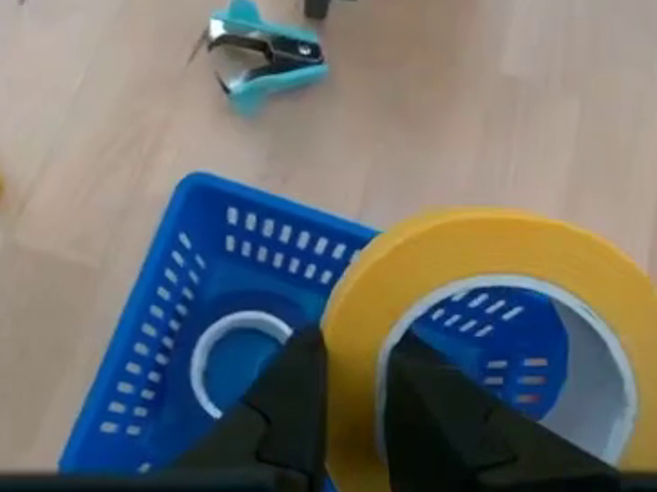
| the spot at (x=395, y=199) z distance from camera | 275 mm |
| farther target (the spot at (x=451, y=225), the spot at (x=210, y=55)) | The spot at (x=210, y=55) |
| extra camera distance the spot at (x=85, y=161) compared to the spot at (x=408, y=302) | 166 mm |
| the spot at (x=390, y=158) depth estimate | 281 mm |
